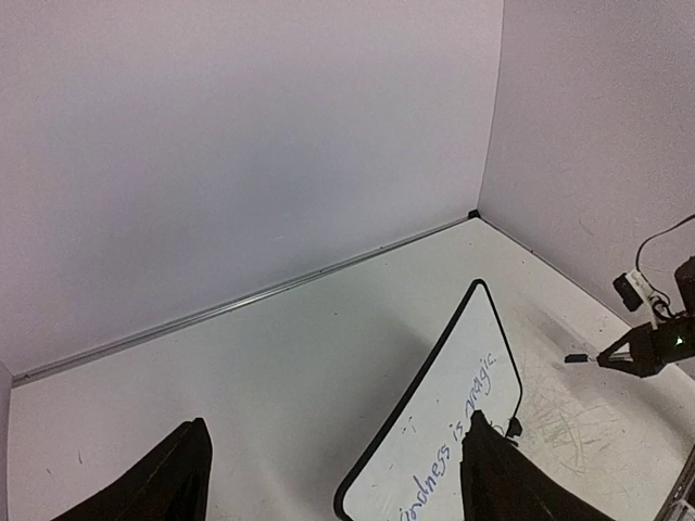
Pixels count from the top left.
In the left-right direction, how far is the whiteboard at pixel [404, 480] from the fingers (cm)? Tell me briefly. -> Best guess: 5.4 cm right.
